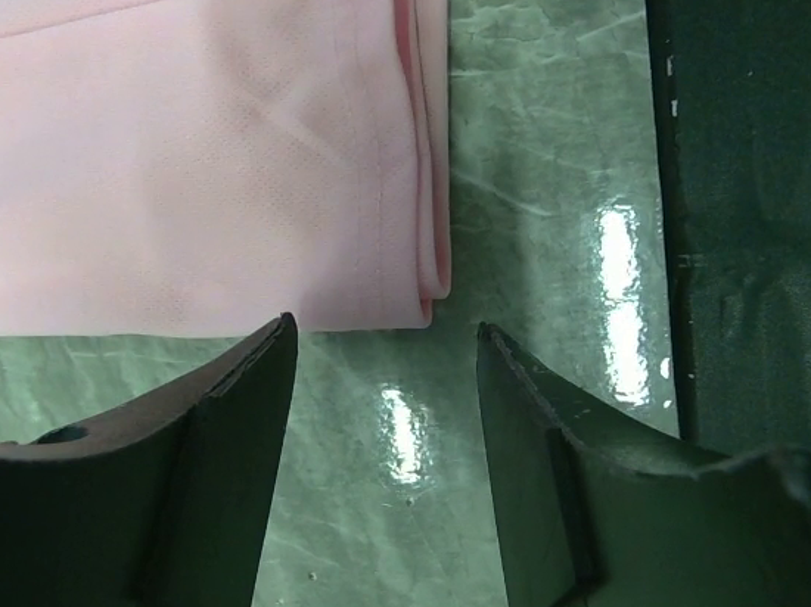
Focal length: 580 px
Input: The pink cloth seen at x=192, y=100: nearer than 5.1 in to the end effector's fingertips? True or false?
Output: true
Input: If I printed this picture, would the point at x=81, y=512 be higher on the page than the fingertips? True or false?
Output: false
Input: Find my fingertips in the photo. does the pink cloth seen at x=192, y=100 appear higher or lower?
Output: higher
